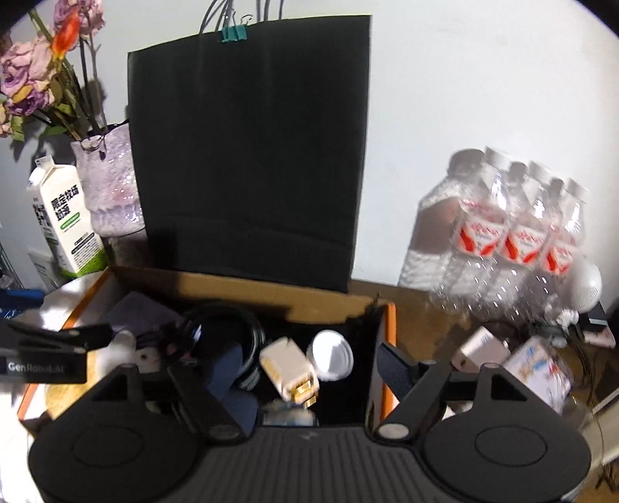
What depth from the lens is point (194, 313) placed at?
26.4 centimetres

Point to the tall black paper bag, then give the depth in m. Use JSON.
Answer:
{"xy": [248, 155], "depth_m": 0.238}

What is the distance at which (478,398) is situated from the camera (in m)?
0.064

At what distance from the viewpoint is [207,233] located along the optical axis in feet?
0.992

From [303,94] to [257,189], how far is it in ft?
0.322

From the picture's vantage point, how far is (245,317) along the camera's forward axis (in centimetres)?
25.9

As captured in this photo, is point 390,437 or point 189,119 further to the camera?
point 189,119

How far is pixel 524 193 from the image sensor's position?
0.266 metres

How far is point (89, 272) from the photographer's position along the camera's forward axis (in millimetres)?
363

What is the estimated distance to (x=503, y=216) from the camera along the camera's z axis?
28.1cm

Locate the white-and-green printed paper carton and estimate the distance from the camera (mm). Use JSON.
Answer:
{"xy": [68, 224], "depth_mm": 305}

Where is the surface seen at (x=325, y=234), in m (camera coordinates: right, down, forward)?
(0.013, -0.040, 0.261)

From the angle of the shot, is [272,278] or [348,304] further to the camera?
[272,278]

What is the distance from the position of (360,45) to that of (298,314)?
23.3cm

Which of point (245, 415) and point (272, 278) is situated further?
point (272, 278)

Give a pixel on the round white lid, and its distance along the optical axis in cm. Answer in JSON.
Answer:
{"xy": [333, 356], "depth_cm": 23.6}

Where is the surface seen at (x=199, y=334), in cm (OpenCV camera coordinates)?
(-10.8, 5.4, 26.0)

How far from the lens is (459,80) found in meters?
0.220

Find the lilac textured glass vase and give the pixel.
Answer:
(110,186)

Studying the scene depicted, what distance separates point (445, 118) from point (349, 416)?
313 millimetres

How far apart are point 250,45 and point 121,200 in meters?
0.248
